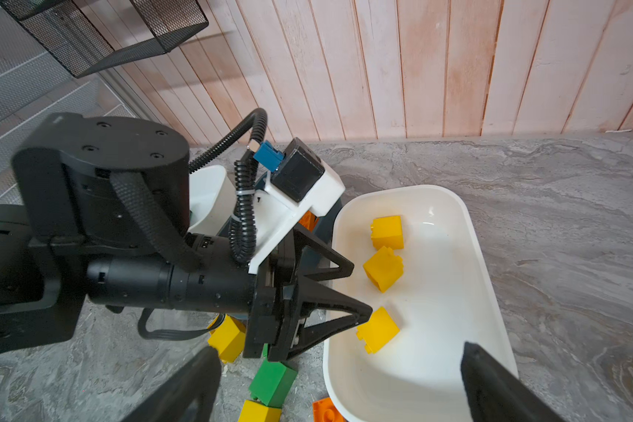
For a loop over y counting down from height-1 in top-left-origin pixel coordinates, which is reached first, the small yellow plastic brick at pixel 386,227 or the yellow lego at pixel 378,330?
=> the yellow lego
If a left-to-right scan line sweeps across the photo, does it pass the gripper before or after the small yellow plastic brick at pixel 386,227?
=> before
